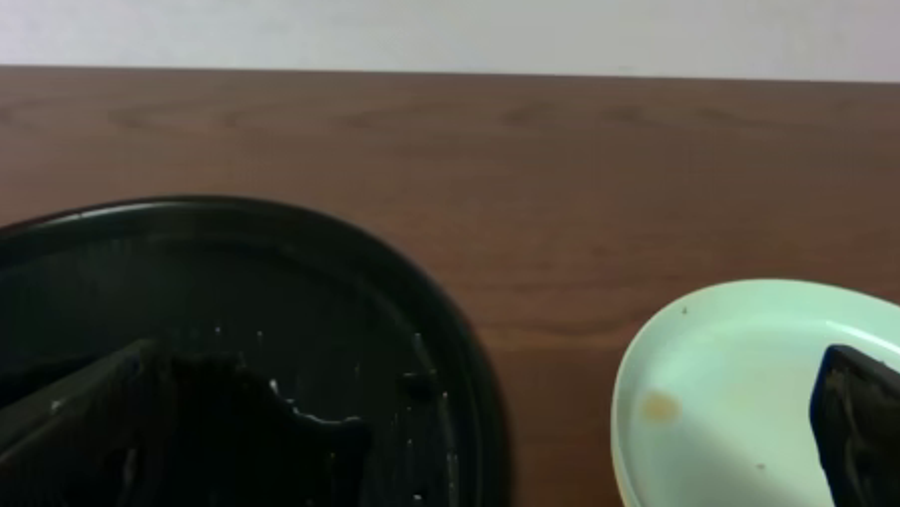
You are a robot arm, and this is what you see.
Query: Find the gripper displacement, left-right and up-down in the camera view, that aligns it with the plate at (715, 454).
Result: right: 9.2 centimeters, down: 14.3 centimeters
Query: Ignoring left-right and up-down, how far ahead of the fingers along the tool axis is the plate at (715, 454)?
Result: 11.7 centimeters
